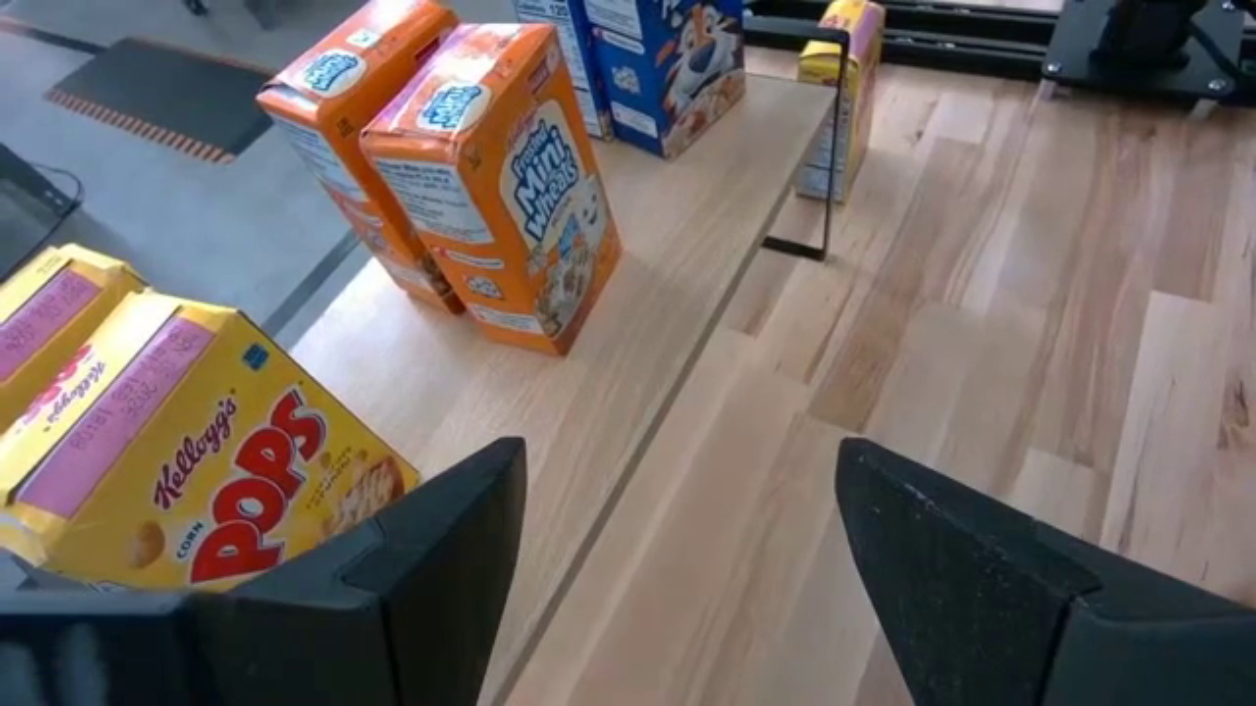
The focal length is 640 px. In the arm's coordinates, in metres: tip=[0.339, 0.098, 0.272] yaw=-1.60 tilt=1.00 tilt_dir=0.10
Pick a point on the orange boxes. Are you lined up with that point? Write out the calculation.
Orange boxes: at (493, 179)
Going straight down, the gripper lands: below the image
Gap right in the image ≈ -0.066 m
Gap up in the image ≈ 0.130 m
Image right, in the arm's axes = (cos(yaw), sin(yaw)) = (cos(-1.60), sin(-1.60)) = (-0.029, -1.000)
Image up, in the arm's axes = (-sin(yaw), cos(yaw)) = (1.000, -0.029)
Move = gap right × image right + gap up × image up = -0.066 × (-0.029, -1.000) + 0.130 × (1.000, -0.029) = (0.132, 0.062) m
Goal = tip + move = (0.339, 0.098) + (0.132, 0.062) = (0.471, 0.160) m
Length of the move = √(0.132² + 0.062²) = 0.146 m
Lined up (within 0.02 m)? 0.146 ≥ 0.02, so no
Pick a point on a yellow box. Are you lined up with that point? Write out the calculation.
Yellow box: at (179, 461)
Going straight down, the gripper lands: below the image
Gap right in the image ≈ -0.147 m
Gap up in the image ≈ 0.032 m
Image right, in the arm's axes = (cos(yaw), sin(yaw)) = (cos(-1.60), sin(-1.60)) = (-0.029, -1.000)
Image up, in the arm's axes = (-sin(yaw), cos(yaw)) = (1.000, -0.029)
Move = gap right × image right + gap up × image up = -0.147 × (-0.029, -1.000) + 0.032 × (1.000, -0.029) = (0.036, 0.146) m
Goal = tip + move = (0.339, 0.098) + (0.036, 0.146) = (0.375, 0.244) m
Length of the move = √(0.036² + 0.146²) = 0.150 m
Lined up (within 0.02 m)? 0.150 ≥ 0.02, so no
